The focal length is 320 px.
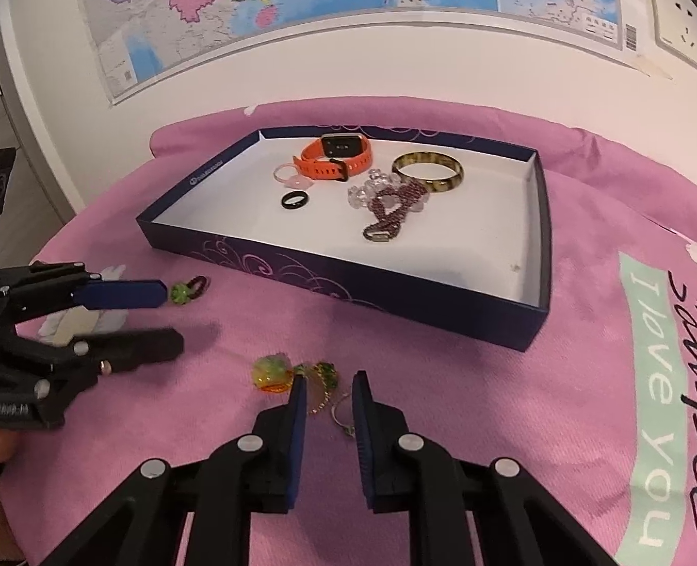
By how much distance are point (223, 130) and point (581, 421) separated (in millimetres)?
530

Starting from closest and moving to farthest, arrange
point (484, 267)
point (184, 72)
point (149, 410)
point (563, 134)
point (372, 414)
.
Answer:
point (372, 414) → point (149, 410) → point (484, 267) → point (563, 134) → point (184, 72)

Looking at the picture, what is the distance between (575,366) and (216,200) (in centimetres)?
30.8

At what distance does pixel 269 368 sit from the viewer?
0.452 ft

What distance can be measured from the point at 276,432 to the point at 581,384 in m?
0.14

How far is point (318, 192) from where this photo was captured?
0.840 ft

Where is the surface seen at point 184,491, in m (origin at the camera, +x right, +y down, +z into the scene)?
(-0.038, 0.049, 0.055)

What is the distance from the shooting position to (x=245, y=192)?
0.907 ft

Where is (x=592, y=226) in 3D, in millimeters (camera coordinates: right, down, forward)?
(191, -48, 191)

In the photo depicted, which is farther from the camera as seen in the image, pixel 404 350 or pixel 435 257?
pixel 435 257

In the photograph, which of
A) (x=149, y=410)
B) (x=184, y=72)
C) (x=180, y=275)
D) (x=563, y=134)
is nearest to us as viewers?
(x=149, y=410)

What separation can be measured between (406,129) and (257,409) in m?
0.26

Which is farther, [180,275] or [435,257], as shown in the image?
[180,275]

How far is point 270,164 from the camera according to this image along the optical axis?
0.32 metres

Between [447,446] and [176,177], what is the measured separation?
42.9 cm

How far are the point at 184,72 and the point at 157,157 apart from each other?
0.619 feet

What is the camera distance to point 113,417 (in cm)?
13.0

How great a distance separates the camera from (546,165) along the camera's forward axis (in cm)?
27.0

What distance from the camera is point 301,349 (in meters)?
0.15

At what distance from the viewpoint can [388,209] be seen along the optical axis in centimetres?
21.4

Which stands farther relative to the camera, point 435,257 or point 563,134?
point 563,134

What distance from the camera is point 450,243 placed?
0.19 meters

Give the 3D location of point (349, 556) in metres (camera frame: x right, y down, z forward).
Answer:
(0.002, 0.099, 0.083)
